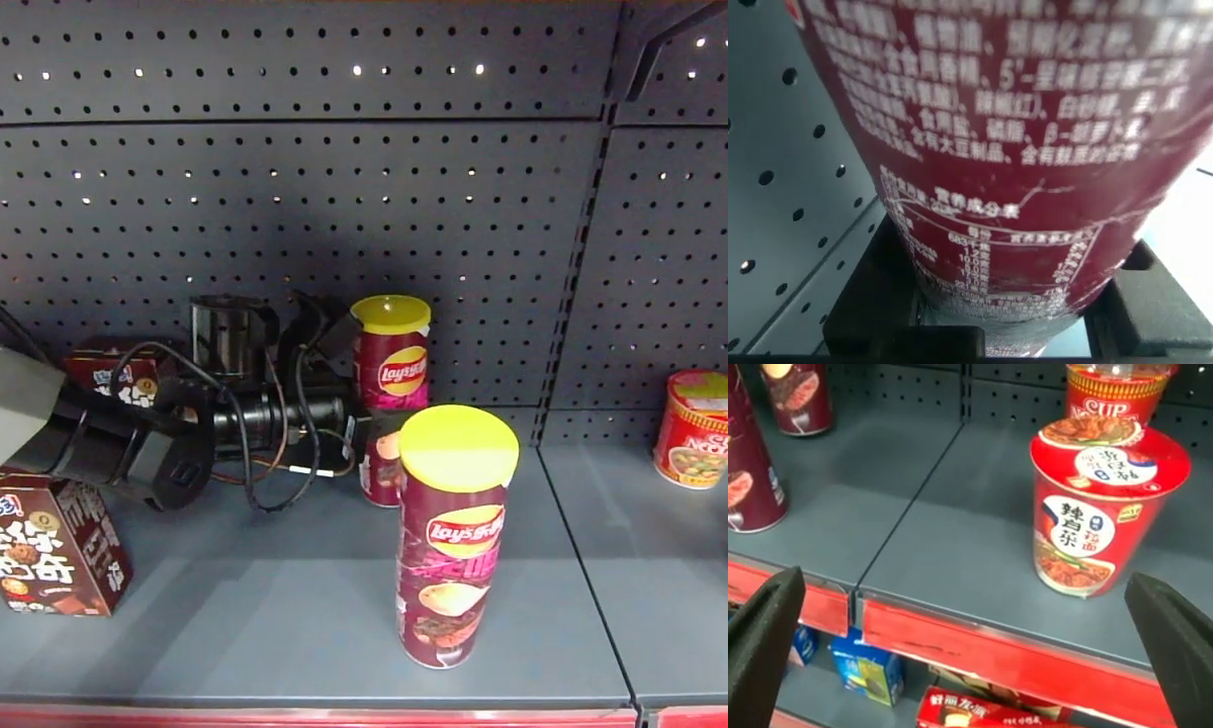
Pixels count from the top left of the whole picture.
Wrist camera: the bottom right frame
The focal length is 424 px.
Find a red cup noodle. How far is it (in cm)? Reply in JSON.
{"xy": [1109, 506], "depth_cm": 25.7}
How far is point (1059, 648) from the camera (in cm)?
31.2
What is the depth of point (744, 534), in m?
0.402
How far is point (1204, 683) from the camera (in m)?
0.087
